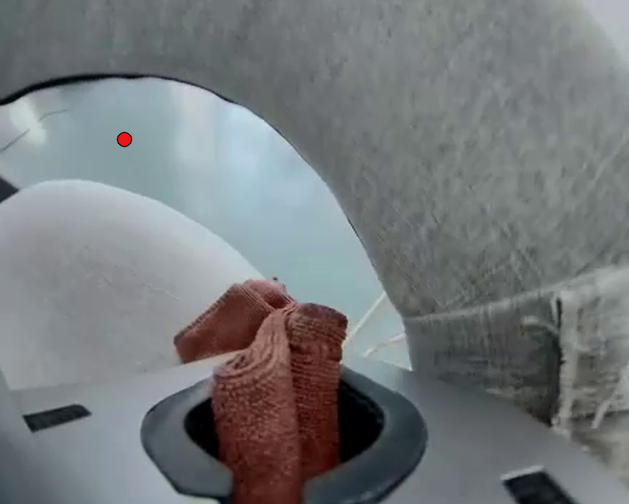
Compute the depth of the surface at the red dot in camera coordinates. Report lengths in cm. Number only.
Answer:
66.5
